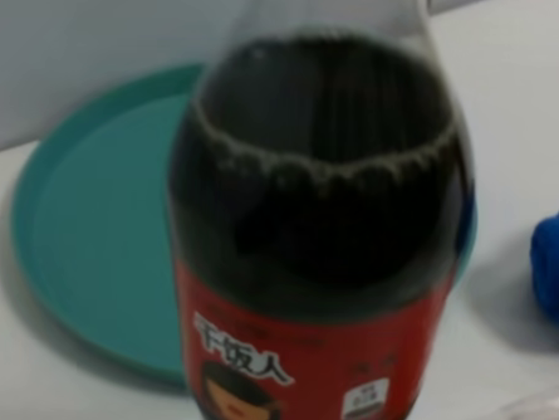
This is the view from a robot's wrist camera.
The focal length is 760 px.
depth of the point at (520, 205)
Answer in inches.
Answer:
14.8
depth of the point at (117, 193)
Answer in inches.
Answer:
13.8
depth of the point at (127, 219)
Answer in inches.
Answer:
13.3
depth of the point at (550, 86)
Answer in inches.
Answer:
18.1
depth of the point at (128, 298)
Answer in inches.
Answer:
11.9
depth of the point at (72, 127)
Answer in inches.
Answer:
14.9
